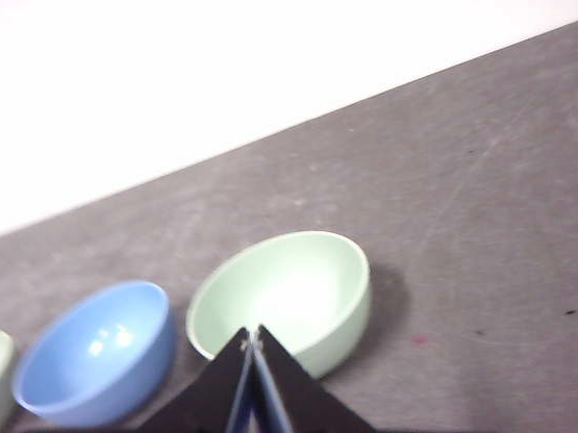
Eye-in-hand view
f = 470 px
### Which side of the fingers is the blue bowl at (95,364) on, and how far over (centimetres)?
Left 14.3 cm.

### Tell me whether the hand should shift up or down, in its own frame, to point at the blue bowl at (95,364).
Down.

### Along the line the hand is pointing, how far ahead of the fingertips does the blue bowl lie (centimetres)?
24.8 cm.

